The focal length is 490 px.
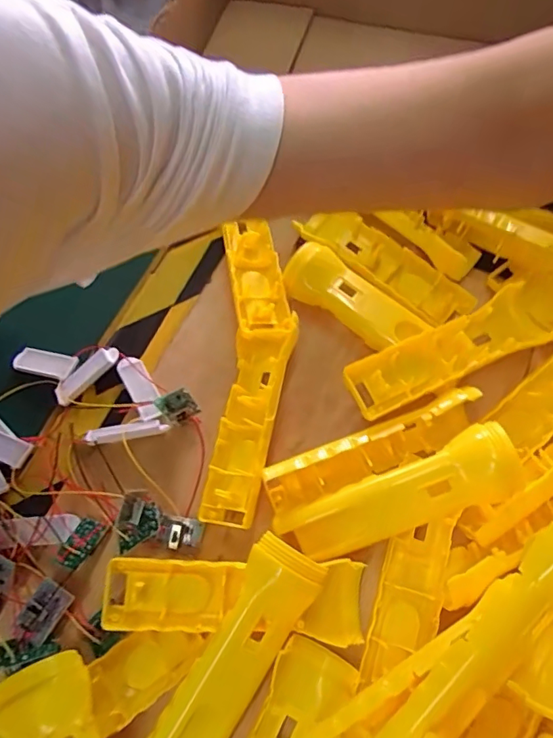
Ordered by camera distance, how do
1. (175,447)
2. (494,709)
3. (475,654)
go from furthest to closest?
(175,447) > (494,709) > (475,654)

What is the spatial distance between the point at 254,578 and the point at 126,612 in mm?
86

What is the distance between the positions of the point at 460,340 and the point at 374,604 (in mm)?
195

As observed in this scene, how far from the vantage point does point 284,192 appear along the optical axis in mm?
237

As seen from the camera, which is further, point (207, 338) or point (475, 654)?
point (207, 338)

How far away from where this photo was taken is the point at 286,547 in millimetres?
293

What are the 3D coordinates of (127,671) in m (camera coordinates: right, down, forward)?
(-0.095, 0.194, 0.309)

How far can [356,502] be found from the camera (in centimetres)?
31.8

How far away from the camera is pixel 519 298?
385 mm

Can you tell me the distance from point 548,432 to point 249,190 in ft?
0.87

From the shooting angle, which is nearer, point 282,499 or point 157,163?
point 157,163

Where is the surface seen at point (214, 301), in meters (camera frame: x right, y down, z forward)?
(-0.053, -0.057, 0.429)

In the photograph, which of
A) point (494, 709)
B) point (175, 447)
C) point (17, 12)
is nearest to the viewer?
point (17, 12)

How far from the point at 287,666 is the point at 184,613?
0.239 ft

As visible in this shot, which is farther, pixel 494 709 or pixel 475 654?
pixel 494 709

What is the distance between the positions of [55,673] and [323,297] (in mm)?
314

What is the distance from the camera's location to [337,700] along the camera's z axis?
290mm

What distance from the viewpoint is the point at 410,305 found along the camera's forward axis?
1.314 feet

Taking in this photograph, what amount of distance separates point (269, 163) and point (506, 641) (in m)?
0.28

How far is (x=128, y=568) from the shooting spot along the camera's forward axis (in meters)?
0.31

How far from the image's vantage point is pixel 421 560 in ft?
1.06

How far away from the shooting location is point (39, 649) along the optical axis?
1.005ft

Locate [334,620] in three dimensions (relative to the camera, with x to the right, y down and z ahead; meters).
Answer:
(0.037, 0.162, 0.307)
